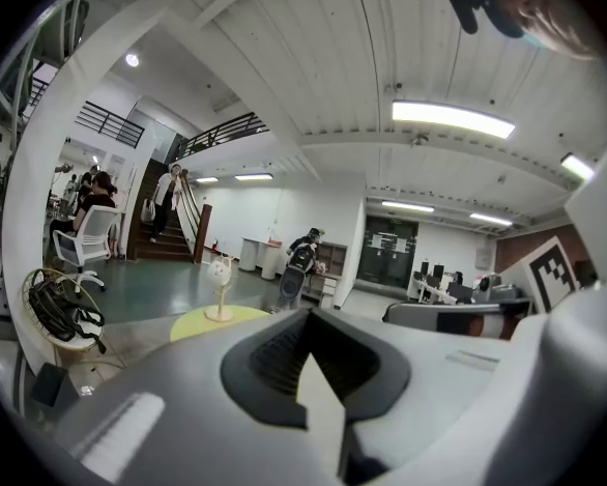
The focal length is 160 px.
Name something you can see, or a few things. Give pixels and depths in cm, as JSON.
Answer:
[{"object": "stand", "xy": [221, 304], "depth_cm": 74.7}, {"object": "table", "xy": [214, 324], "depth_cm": 65.6}]

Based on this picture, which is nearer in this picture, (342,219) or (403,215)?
(342,219)

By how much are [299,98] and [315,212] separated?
2.17 metres

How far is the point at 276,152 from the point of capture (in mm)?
2479

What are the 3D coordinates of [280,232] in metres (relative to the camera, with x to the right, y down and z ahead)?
(-0.535, -0.237, 3.556)

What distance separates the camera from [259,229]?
3789mm

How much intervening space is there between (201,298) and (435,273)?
15.105 ft

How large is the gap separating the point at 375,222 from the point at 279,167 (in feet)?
12.22

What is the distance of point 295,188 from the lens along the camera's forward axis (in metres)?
3.54

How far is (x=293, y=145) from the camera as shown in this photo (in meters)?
2.12

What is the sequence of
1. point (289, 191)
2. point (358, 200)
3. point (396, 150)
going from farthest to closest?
point (289, 191)
point (358, 200)
point (396, 150)

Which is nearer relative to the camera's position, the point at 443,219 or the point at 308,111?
the point at 308,111

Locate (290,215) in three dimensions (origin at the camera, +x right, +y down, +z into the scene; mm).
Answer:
(-296, -639, 3515)

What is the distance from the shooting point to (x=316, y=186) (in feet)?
11.00

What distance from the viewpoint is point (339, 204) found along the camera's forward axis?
314.3cm

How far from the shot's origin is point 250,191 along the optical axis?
4.05 meters

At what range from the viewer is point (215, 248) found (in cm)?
430.0

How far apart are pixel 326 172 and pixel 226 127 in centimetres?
293.9
